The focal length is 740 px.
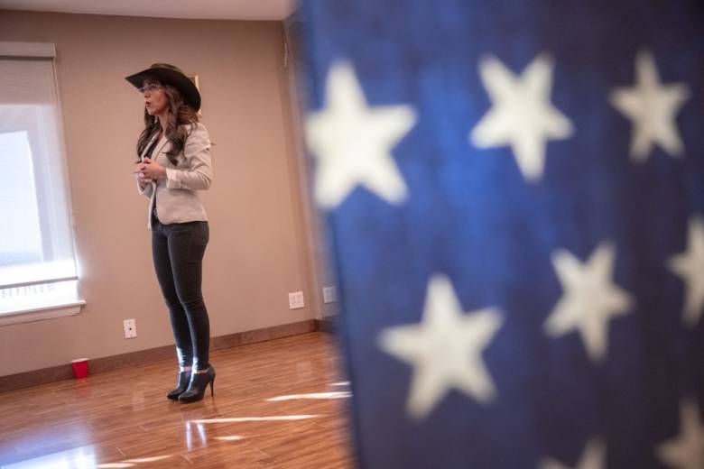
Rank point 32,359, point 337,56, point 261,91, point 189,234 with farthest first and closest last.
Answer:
point 261,91 → point 32,359 → point 189,234 → point 337,56

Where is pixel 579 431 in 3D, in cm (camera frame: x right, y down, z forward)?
(32, 28, 103)

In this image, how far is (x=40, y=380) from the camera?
395cm

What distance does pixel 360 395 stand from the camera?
2.71 feet

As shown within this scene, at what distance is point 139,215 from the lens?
4238 mm

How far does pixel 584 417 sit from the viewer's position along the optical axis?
104cm

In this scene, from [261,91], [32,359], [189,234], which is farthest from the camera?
[261,91]

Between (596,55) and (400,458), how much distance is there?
0.65 metres

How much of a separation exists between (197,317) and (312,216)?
2.06m

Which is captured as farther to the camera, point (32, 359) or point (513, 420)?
point (32, 359)

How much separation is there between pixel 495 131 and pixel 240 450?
5.09 feet

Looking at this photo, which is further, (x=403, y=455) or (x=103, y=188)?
(x=103, y=188)

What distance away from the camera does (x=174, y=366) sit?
157 inches

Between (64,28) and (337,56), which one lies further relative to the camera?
(64,28)

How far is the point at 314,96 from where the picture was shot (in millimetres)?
814

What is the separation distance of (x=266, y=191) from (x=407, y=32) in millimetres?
3845

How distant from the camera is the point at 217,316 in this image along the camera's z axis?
4469 millimetres

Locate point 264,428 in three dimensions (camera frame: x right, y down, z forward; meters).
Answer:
(-0.29, 0.64, 2.43)

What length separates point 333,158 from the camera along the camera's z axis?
824 millimetres

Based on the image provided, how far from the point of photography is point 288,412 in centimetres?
262

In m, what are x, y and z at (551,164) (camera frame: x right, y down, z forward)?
(0.27, -0.10, 1.02)

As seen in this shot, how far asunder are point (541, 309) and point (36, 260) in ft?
11.6

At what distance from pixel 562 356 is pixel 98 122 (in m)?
3.68
